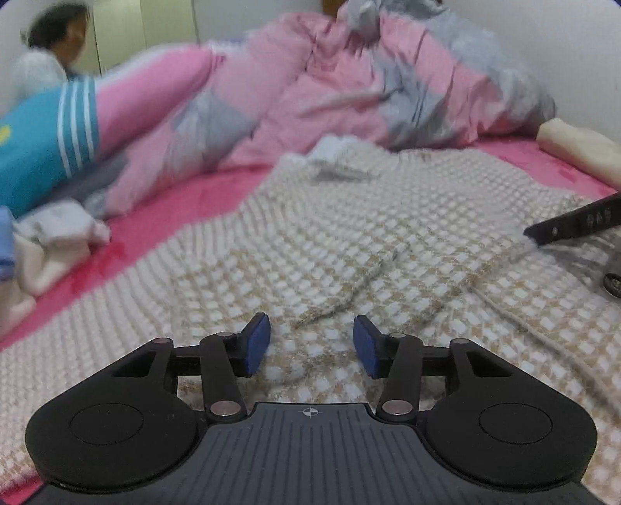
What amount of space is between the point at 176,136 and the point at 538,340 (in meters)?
0.513

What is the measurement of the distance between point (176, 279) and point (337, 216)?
14.7 centimetres

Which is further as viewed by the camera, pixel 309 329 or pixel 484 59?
pixel 484 59

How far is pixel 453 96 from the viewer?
408mm

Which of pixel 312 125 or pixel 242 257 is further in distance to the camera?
pixel 312 125

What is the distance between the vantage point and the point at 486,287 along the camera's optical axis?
0.486ft

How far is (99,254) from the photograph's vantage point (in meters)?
0.308

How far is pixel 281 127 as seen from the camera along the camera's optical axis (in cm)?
45.7

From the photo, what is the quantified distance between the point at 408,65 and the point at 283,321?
1.664 ft

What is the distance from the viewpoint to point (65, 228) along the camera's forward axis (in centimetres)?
27.7

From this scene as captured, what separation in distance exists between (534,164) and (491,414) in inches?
19.33

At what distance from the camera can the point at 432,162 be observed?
34.4 cm

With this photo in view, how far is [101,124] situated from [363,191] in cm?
43.4

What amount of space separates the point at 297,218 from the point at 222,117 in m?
0.301

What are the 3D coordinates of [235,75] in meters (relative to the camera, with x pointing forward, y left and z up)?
(0.468, 0.148, 0.350)

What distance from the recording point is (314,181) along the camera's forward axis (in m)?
0.333

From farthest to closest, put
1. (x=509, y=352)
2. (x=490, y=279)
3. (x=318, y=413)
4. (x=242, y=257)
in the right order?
(x=242, y=257)
(x=490, y=279)
(x=509, y=352)
(x=318, y=413)

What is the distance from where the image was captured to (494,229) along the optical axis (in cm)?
19.7

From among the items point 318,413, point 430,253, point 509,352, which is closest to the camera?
point 318,413

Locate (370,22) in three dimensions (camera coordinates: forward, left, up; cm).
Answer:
(49.1, -13.2, 53.1)

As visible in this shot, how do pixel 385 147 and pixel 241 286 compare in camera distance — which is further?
pixel 385 147

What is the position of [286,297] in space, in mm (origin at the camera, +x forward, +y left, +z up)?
(183, 16, -26)

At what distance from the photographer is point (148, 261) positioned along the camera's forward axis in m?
0.239
